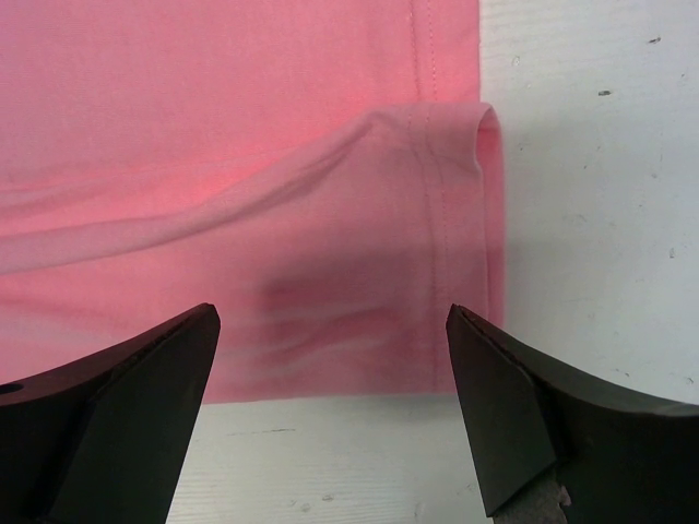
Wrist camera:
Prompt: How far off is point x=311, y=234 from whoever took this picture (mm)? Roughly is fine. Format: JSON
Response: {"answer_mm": 181}

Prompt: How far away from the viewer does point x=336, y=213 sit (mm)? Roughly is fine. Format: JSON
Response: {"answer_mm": 177}

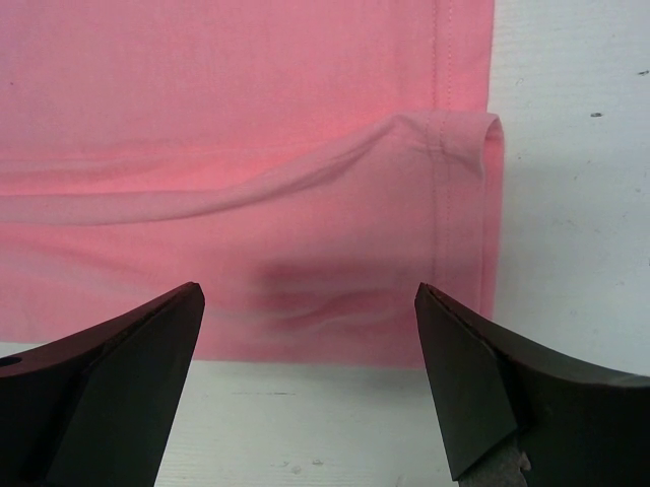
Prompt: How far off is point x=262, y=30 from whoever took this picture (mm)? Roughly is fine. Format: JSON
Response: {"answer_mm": 174}

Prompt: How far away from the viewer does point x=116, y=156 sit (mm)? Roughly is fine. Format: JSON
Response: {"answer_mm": 199}

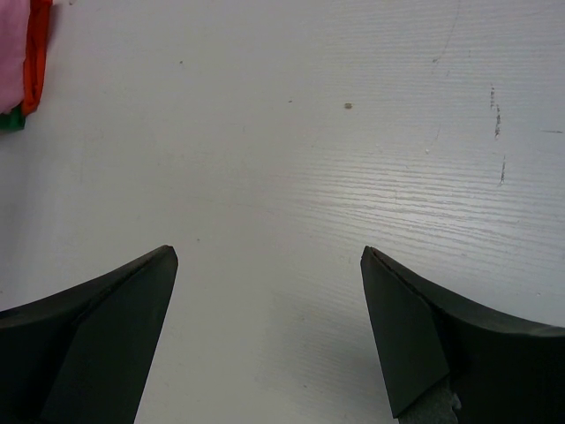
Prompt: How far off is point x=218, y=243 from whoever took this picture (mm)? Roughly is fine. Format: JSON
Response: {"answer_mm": 329}

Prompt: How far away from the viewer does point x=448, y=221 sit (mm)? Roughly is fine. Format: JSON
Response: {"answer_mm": 245}

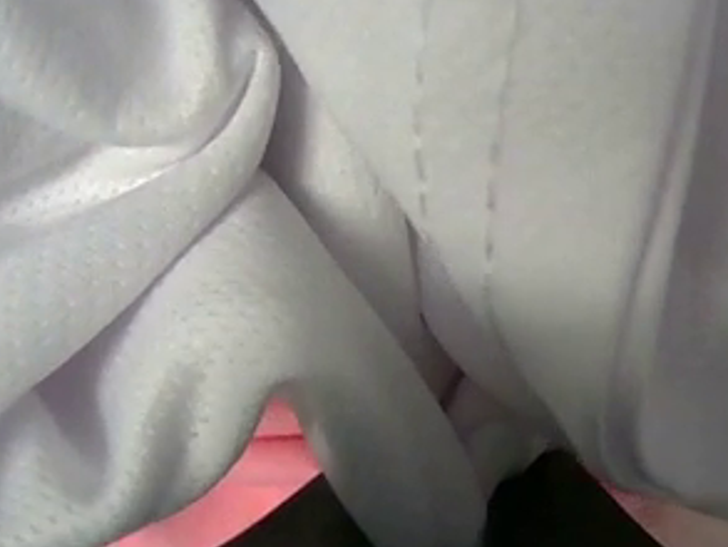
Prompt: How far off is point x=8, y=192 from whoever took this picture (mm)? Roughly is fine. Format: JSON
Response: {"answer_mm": 90}

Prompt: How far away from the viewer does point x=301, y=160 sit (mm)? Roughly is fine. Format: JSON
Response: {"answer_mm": 90}

